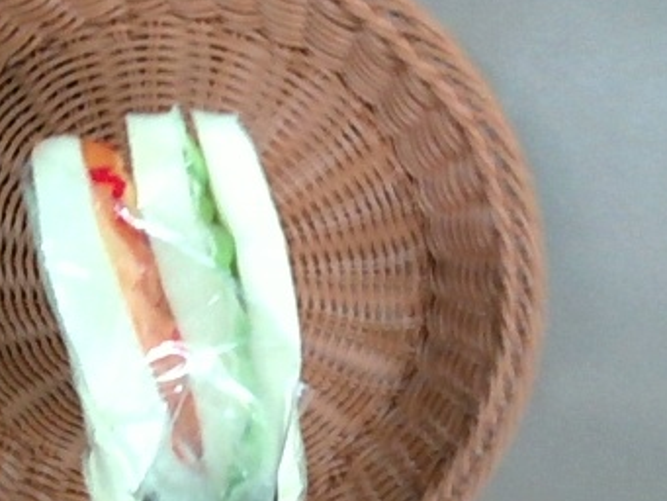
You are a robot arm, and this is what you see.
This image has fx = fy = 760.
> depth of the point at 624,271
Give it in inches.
13.6 inches.
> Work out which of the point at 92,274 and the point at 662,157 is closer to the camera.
The point at 92,274.
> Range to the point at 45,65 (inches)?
11.9 inches.
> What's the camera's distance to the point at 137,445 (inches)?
5.5 inches.
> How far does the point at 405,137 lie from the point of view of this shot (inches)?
11.9 inches.
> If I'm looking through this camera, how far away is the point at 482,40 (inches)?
12.5 inches.
